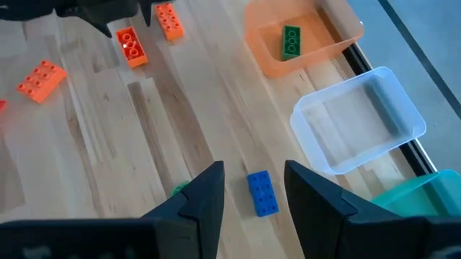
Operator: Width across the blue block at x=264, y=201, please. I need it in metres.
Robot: 0.034 m
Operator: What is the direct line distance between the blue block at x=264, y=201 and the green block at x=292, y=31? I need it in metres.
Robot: 0.314 m
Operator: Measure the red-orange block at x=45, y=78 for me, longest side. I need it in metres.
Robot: 0.062 m
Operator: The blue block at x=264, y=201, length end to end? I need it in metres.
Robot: 0.063 m
